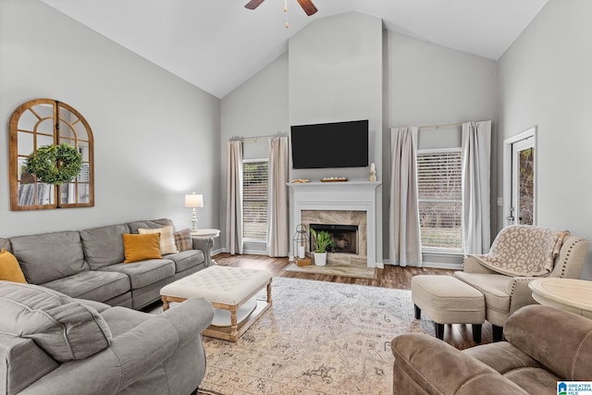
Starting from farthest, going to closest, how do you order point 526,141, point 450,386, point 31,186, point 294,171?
1. point 294,171
2. point 526,141
3. point 31,186
4. point 450,386

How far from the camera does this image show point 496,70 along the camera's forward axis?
14.9ft

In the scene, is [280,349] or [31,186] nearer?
[280,349]

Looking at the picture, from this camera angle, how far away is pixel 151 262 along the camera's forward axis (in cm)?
337

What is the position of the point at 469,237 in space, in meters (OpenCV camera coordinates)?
(2.85, 0.65, 4.55)

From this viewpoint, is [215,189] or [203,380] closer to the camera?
[203,380]

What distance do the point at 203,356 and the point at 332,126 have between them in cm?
406

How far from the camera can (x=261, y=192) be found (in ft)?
19.3

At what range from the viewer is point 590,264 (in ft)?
8.02

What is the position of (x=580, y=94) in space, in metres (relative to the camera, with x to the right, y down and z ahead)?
(2.57, -0.93, 2.50)

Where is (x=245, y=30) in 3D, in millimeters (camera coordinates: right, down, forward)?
(-834, -2755, 4582)

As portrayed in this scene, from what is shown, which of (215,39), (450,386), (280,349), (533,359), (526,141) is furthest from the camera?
(215,39)

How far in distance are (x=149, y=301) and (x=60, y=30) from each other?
10.6 ft

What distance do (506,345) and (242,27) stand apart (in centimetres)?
505

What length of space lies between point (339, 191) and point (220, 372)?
3.43 metres

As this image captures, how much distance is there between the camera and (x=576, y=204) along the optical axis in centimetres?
256

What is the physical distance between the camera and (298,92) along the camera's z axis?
205 inches

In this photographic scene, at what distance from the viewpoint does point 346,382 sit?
1945mm

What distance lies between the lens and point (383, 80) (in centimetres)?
502

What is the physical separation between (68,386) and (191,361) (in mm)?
758

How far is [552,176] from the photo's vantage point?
296 centimetres

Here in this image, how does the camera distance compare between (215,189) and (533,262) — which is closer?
(533,262)

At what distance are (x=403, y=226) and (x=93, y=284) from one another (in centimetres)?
438
